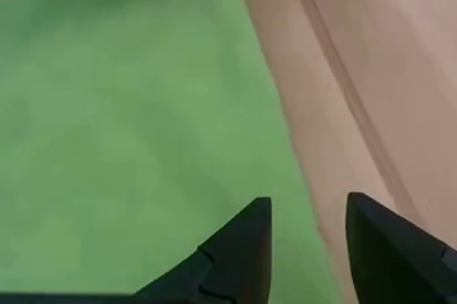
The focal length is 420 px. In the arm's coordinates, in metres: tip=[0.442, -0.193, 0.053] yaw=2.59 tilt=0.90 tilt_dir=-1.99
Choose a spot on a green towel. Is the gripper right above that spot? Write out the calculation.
Green towel: pixel (75, 135)
Going straight down, the gripper lands at: (325, 264)
Gap right in the picture ≈ -0.111 m
Gap up in the picture ≈ 0.063 m
Picture right, in the arm's axes = (cos(yaw), sin(yaw)) = (cos(2.59), sin(2.59)) = (-0.852, 0.524)
Picture up, in the arm's axes = (-sin(yaw), cos(yaw)) = (-0.524, -0.852)
Move = gap right × picture right + gap up × picture up = -0.111 × (-0.852, 0.524) + 0.063 × (-0.524, -0.852) = (0.062, -0.112) m
Goal = tip + move = (0.442, -0.193) + (0.062, -0.112) = (0.504, -0.305) m
Length of the move = √(0.062² + (-0.112)²) = 0.128 m
Lined up (within 0.02 m)? 0.128 ≥ 0.02, so no
